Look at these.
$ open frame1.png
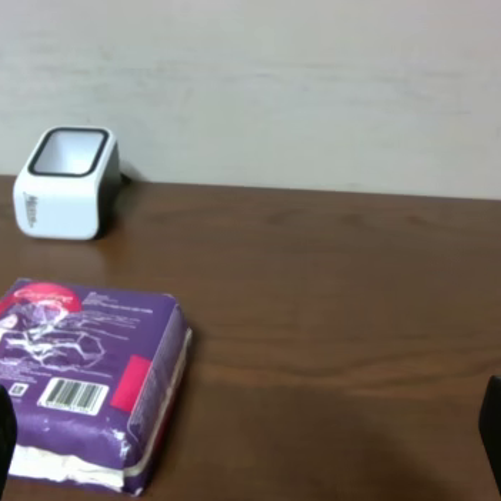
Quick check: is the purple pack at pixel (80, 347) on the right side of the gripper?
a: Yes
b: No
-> b
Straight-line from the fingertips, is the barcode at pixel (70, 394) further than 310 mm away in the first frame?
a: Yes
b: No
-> b
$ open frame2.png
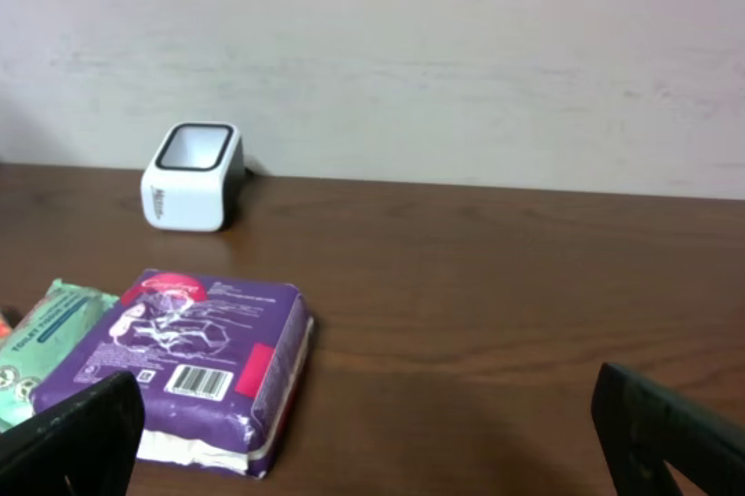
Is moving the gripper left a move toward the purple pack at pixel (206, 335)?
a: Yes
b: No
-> a
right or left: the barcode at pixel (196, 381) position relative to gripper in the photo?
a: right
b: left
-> b
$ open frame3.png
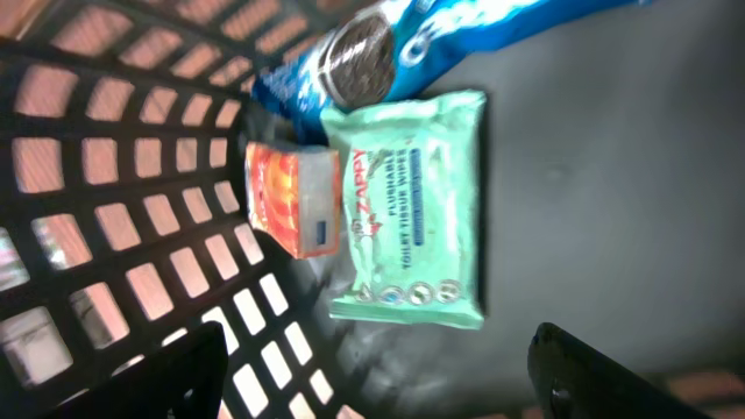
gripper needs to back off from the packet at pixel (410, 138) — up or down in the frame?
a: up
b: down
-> b
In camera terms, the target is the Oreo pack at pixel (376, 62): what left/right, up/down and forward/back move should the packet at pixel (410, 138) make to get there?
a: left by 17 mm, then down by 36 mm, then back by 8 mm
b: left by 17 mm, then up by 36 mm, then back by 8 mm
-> b
